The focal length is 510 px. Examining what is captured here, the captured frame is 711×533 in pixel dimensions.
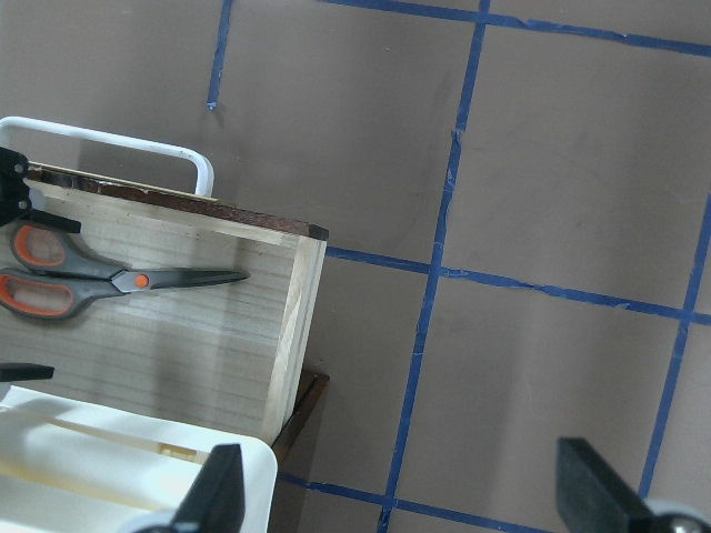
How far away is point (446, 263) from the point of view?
0.498m

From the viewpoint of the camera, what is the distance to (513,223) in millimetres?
490

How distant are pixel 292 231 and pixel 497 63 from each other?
0.938ft

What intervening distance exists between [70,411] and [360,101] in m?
0.356

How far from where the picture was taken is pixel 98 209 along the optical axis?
398mm

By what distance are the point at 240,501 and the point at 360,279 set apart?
36.9 centimetres

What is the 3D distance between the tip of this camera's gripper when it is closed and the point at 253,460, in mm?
152

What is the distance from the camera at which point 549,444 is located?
50.0 cm

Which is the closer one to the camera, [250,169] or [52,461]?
[52,461]

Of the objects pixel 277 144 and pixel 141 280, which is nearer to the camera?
pixel 141 280

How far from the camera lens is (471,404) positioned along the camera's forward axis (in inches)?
19.86

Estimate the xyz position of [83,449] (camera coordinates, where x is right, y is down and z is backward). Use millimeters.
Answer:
(-146, 98, -268)

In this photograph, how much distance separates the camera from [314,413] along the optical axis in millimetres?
507

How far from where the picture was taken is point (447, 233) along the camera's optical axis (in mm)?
496

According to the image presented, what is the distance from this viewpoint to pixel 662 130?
1.550ft

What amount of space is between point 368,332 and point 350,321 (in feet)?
0.068

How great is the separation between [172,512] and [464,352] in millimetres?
323

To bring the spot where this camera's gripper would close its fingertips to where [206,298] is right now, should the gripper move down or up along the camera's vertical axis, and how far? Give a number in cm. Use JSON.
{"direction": "up", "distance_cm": 3.3}

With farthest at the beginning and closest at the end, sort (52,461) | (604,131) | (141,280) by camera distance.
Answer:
(604,131), (141,280), (52,461)

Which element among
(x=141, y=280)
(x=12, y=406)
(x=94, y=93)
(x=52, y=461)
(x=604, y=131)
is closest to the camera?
(x=52, y=461)

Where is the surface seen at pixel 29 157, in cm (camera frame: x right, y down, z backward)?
(-34.5, -11.0, -53.0)

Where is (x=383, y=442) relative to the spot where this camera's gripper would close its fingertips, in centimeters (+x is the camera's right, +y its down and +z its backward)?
(1.1, 12.0, -35.5)

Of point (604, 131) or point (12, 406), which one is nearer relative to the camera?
point (12, 406)

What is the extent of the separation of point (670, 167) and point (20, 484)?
542 mm

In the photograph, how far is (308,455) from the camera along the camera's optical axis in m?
0.516

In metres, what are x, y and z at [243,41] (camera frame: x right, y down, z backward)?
(-0.115, -0.217, -0.502)

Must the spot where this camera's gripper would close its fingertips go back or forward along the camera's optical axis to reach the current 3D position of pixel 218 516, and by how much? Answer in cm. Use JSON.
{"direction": "back", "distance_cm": 3.9}
